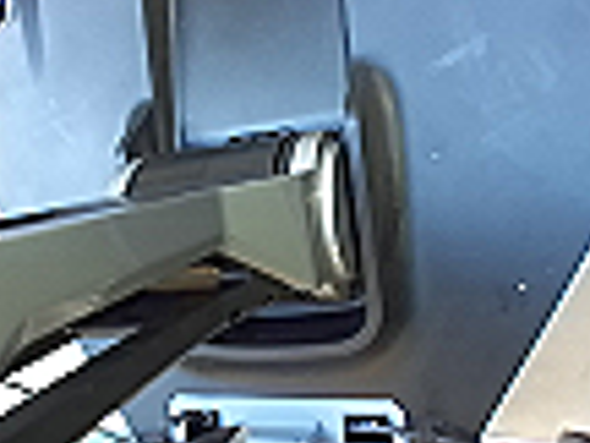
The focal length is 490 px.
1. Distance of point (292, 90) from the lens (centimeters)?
It's roughly 45.1cm from the lens.
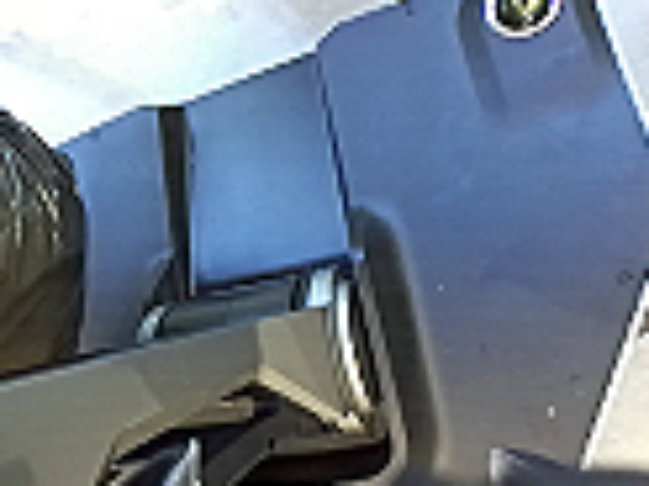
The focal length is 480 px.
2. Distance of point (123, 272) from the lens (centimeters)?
It's roughly 49.8cm from the lens.
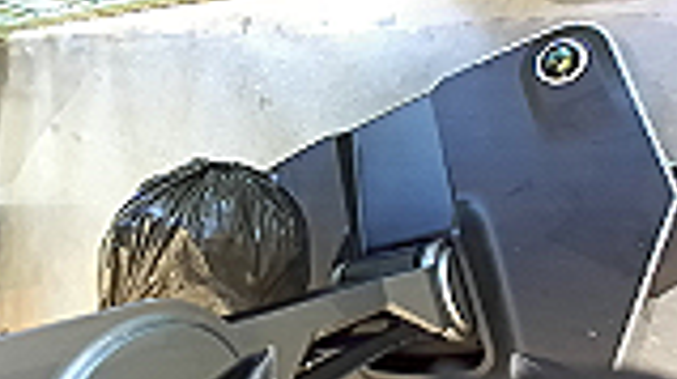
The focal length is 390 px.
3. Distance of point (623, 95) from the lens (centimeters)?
It's roughly 39.8cm from the lens.
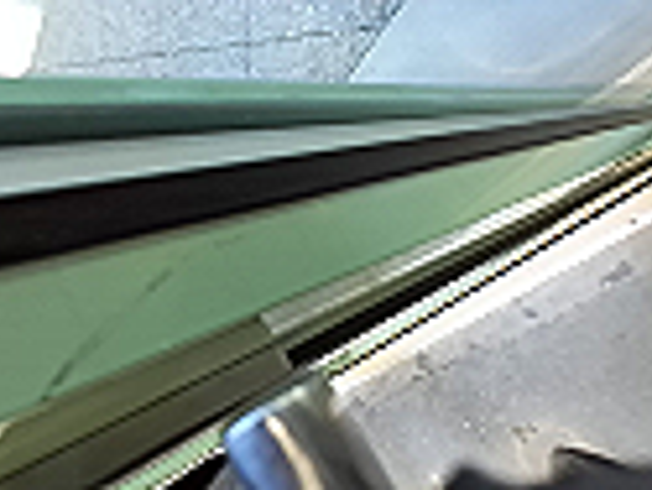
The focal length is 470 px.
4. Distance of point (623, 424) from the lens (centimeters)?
It's roughly 94.6cm from the lens.
